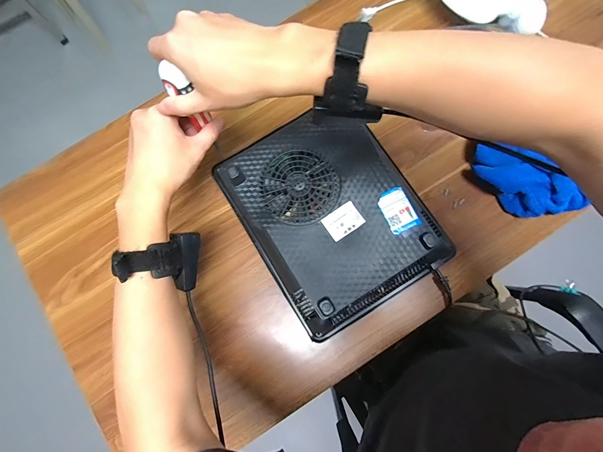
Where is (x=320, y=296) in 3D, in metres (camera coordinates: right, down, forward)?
(0.028, 0.103, 0.410)

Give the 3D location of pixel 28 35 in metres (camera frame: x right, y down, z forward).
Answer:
(-1.421, -0.989, 1.463)

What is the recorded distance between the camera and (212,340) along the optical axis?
45.2 centimetres

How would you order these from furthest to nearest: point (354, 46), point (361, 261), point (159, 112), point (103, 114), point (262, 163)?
point (103, 114) → point (262, 163) → point (361, 261) → point (159, 112) → point (354, 46)

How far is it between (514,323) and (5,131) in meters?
2.585

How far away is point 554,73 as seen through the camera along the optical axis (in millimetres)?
185

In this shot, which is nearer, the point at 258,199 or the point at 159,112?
the point at 159,112

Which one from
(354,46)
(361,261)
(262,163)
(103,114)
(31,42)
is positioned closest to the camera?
(354,46)

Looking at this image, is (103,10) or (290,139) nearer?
(290,139)

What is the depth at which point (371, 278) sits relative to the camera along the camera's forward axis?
1.355 feet

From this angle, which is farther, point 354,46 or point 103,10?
point 103,10

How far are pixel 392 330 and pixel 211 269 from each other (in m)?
0.312

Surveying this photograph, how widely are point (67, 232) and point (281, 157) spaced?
40.5 centimetres

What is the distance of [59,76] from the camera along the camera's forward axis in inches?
63.57

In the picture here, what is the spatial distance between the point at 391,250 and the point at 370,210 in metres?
0.067

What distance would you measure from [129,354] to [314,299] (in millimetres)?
235

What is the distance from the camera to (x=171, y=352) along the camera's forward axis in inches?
10.81

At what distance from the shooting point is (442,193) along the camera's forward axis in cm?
48.4

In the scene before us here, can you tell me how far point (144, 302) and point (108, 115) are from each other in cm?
203.2

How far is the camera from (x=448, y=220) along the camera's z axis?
0.479m

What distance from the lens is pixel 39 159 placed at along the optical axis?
184.1 centimetres

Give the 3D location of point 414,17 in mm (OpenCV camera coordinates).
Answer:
(226, -415, 560)

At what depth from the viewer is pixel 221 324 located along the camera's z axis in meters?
0.461
